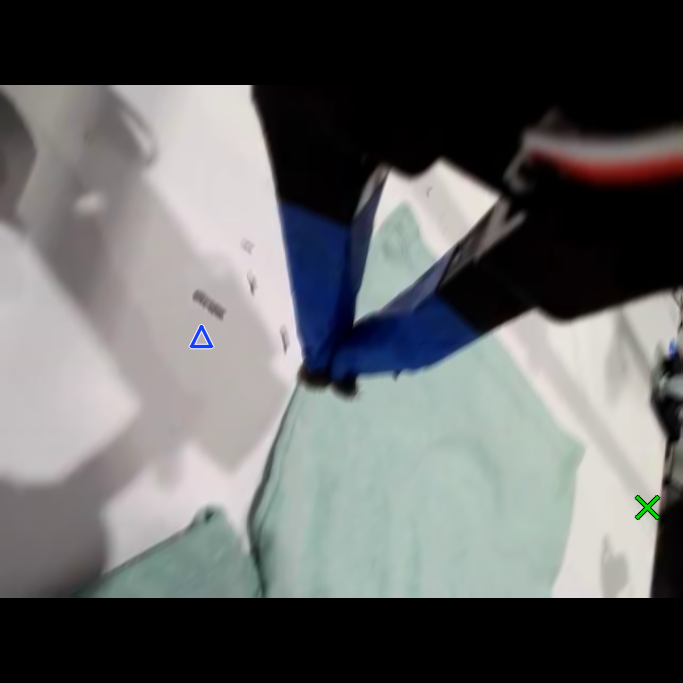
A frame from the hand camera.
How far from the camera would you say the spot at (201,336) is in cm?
21.2
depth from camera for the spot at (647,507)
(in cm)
52.3
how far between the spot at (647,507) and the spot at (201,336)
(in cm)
50.2
